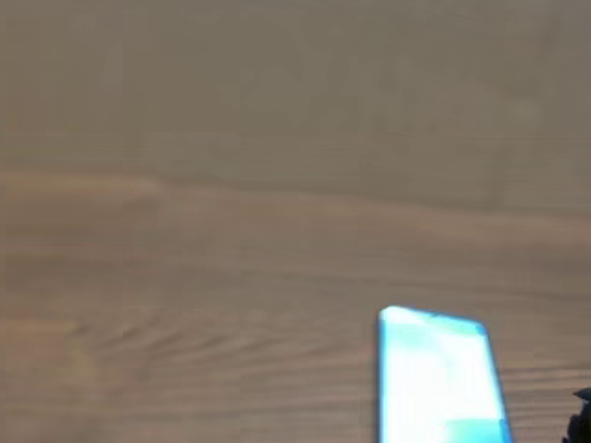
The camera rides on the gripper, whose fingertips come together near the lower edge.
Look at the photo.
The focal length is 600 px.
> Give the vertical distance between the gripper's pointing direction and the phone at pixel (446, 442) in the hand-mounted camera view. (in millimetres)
185 mm down
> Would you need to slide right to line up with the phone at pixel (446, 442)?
yes
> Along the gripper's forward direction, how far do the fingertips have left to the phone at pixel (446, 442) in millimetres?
179 mm
